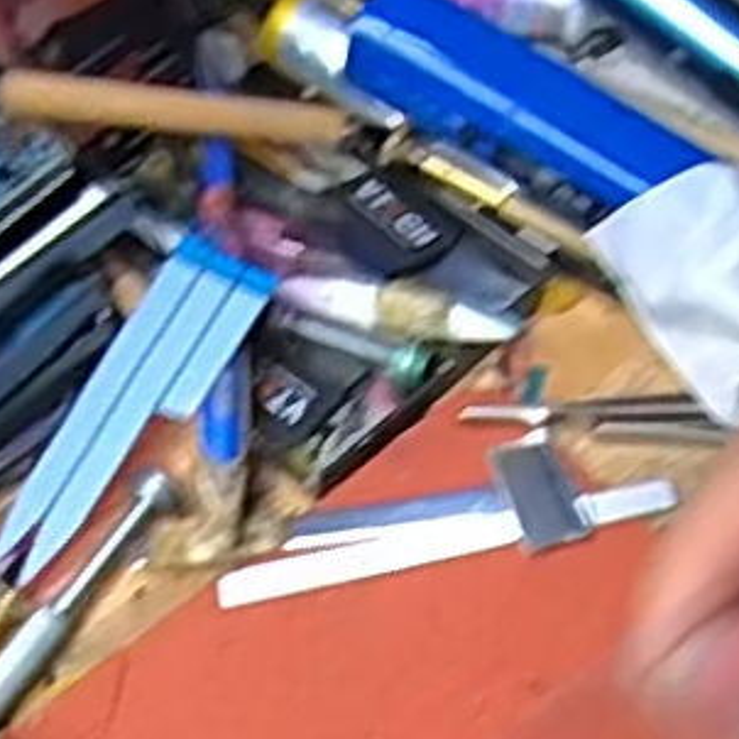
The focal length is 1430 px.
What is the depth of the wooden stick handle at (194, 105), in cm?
43.0
